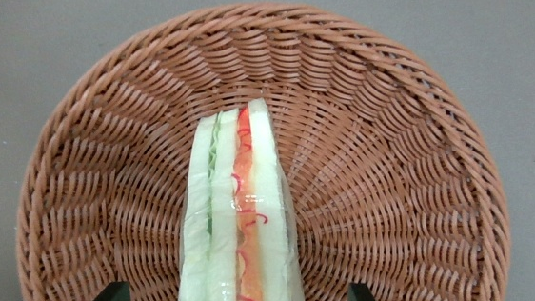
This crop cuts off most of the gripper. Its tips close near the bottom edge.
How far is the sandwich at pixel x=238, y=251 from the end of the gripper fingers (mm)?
16 mm
